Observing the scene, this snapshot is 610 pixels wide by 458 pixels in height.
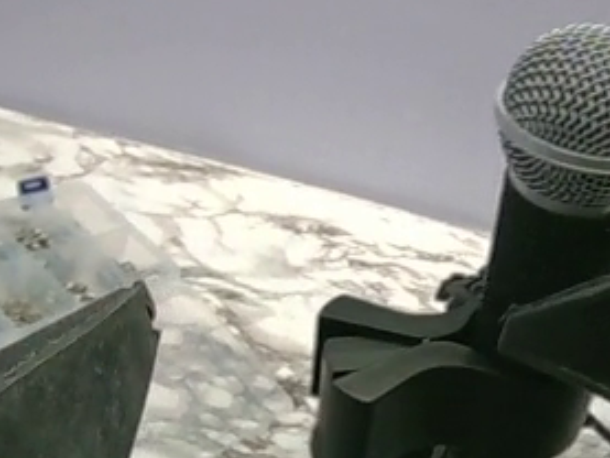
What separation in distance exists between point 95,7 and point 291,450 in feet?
1.56

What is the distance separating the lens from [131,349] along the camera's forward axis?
145mm

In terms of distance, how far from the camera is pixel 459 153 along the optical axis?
3.267ft

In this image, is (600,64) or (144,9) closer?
(600,64)

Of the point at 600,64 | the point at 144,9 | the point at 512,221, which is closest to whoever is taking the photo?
the point at 600,64

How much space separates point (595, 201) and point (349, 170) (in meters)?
0.77

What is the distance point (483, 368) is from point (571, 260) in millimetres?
44

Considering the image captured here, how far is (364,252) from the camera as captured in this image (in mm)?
925

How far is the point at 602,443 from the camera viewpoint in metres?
0.79

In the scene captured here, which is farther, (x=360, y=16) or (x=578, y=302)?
(x=360, y=16)

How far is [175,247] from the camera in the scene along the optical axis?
32.52 inches

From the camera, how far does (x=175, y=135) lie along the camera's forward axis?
0.96m

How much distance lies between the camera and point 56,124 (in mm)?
928

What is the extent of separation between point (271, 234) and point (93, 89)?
0.24 metres

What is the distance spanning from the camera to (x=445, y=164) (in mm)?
1005

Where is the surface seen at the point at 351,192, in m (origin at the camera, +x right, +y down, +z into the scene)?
(0.057, -0.043, 1.019)

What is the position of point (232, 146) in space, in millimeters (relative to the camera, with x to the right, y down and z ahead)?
(-77, -92, 975)

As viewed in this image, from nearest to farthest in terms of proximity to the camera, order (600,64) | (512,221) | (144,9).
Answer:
(600,64), (512,221), (144,9)

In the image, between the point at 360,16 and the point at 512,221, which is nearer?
the point at 512,221

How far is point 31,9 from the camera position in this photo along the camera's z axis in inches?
34.43

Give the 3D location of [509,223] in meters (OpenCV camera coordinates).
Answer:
(0.063, -0.002, 0.258)

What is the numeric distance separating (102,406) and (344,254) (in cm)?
77.7
